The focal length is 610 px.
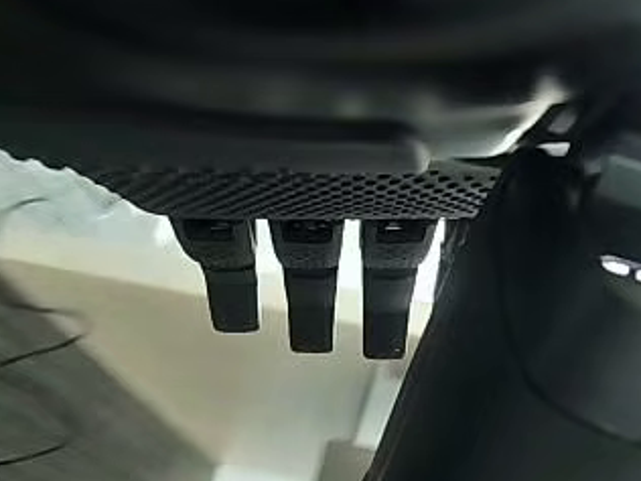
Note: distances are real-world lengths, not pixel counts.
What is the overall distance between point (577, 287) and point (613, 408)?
0.012 m

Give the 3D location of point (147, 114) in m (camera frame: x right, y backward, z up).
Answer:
(-0.015, -0.057, 0.011)

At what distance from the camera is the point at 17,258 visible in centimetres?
86.6

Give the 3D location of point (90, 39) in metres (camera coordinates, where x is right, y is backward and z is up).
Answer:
(-0.019, -0.055, 0.016)

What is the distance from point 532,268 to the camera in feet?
0.179

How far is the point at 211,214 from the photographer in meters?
0.115

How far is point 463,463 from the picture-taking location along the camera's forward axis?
0.199ft

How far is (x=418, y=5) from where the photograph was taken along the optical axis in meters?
0.048

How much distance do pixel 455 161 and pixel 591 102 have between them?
0.104ft

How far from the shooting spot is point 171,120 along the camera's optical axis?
5.7cm

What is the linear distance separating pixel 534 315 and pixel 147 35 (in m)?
0.040

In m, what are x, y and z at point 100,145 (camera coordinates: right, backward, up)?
(-0.021, -0.062, 0.009)

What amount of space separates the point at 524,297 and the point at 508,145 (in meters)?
0.014

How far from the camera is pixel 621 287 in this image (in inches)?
1.95

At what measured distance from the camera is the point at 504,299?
0.187 ft

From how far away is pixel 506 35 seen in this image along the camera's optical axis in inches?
1.90
